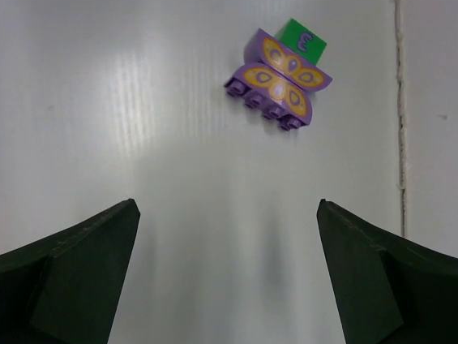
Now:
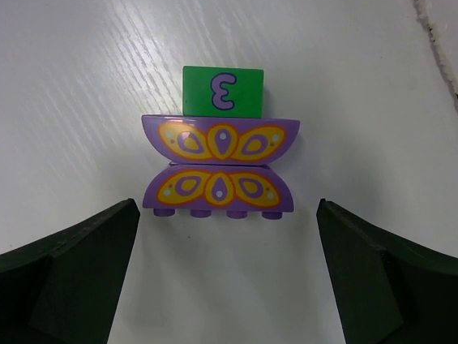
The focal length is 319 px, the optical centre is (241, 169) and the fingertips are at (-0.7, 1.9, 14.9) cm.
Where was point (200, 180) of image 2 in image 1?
[271, 78]
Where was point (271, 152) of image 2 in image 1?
[312, 86]
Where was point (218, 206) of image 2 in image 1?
[273, 98]
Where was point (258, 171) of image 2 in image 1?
[301, 91]
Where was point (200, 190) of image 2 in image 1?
[268, 84]
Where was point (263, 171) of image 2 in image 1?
[303, 93]
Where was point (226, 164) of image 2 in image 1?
[288, 78]
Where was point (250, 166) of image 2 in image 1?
[299, 87]
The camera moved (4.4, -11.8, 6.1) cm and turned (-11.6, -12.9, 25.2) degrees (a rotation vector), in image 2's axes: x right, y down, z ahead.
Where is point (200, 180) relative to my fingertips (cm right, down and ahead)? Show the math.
Same point in image 1: (271, 78)
Lens distortion: small
Corrected for the turn = (271, 78) rotated by (11.6, 12.9, -25.2) degrees = (287, -21)
Shift in y = -21 - 180 = -201 px
Pixels from centre = -21 - 169 = -190 px
Depth = (focal length * move down - pixels from centre * move ahead) / shift = (319 * (-11.8) - (-190) * 6.1) / (-201) = (-3764.2 - (-1159)) / (-201) = -2605.2 / (-201) = 13.0 cm
Right of the camera = (x - centre x) * depth / focal length = (200 - 241) * 13.0 / 319 = -1.7 cm
Down from the camera = (y - centre y) * depth / focal length = (180 - 169) * 13.0 / 319 = 0.4 cm
Offset = (right, down, depth) - fingertips = (-1.7, 0.4, 13.0) - (-0.7, 1.9, 14.9) = (-1.0, -1.5, -1.9) cm
Between the fingers? no
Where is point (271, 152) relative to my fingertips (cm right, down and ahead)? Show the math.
Same point in image 1: (312, 86)
Lens distortion: small
Corrected for the turn = (312, 86) rotated by (11.6, 12.9, -25.2) degrees = (335, -39)
Shift in y = -39 - 152 = -191 px
Pixels from centre = -39 - 169 = -208 px
Depth = (focal length * move down - pixels from centre * move ahead) / shift = (319 * (-11.8) - (-208) * 6.1) / (-191) = (-3764.2 - (-1268.8)) / (-191) = -2495.4 / (-191) = 13.1 cm
Right of the camera = (x - centre x) * depth / focal length = (271 - 241) * 13.1 / 319 = 1.2 cm
Down from the camera = (y - centre y) * depth / focal length = (152 - 169) * 13.1 / 319 = -0.7 cm
Offset = (right, down, depth) - fingertips = (1.2, -0.7, 13.1) - (-0.7, 1.9, 14.9) = (1.9, -2.6, -1.8) cm
Between the fingers? no
